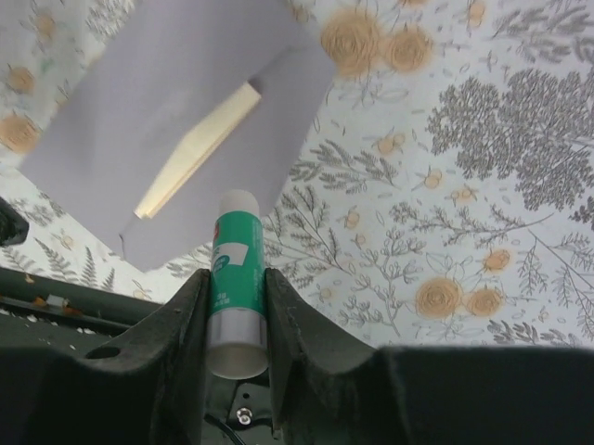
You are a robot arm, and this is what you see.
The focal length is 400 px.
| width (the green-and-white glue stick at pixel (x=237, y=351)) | 1.7 centimetres |
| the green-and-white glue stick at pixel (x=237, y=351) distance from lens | 11.5 centimetres |
